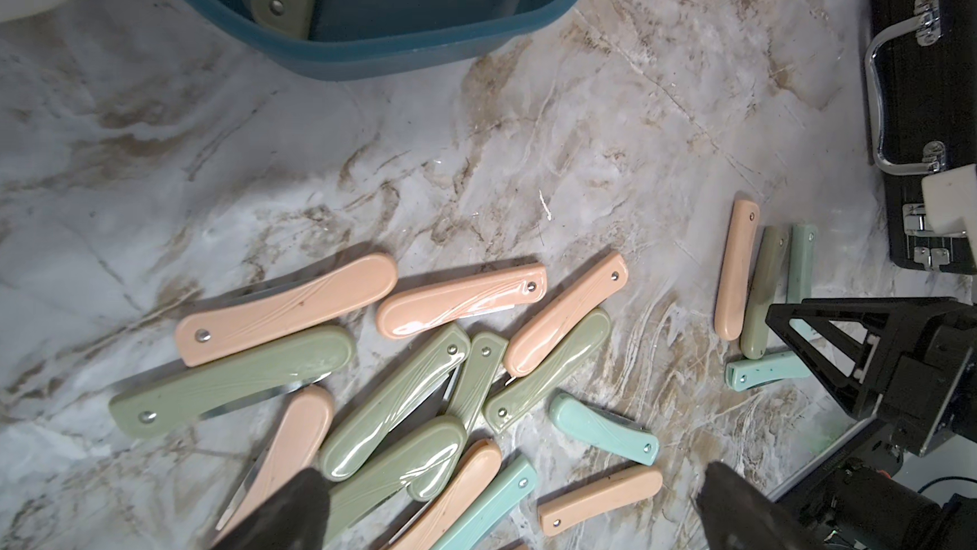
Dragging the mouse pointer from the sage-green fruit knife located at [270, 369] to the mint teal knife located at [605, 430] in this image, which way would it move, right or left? Right.
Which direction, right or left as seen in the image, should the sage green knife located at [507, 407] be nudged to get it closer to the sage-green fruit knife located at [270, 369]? Left.
